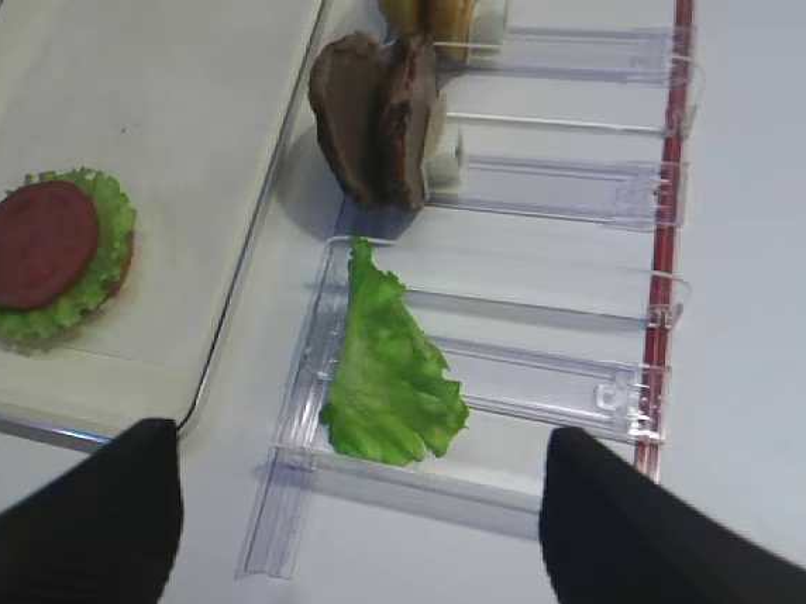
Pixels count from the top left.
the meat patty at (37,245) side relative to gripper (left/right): left
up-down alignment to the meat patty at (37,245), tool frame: 0.043 m down
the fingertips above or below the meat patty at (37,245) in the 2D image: below
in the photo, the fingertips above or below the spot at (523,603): above
